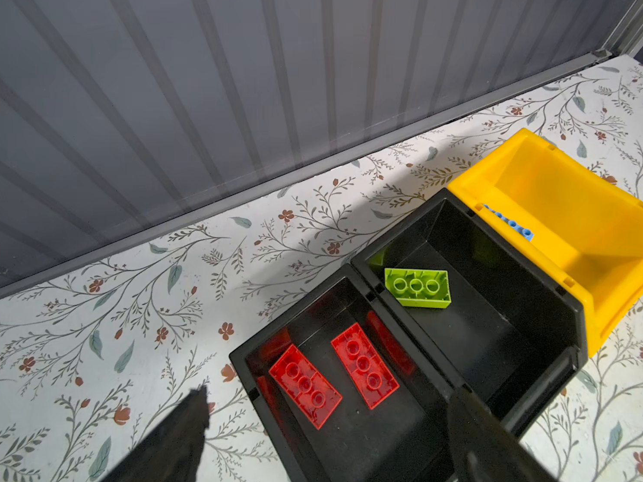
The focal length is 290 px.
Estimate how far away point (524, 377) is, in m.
0.26
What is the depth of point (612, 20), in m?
0.47
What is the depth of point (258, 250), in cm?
35.2
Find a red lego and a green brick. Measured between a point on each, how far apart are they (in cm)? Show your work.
Red lego: pixel (375, 383), depth ≈ 26.2 cm
Green brick: pixel (419, 288), depth ≈ 29.9 cm
Offset in the image plane ≈ 9.0 cm
Depth offset = 29.9 - 26.2 = 3.7 cm
Distance = √(offset in the image plane² + depth offset²) = √(9.0² + 3.7²) = 9.7 cm
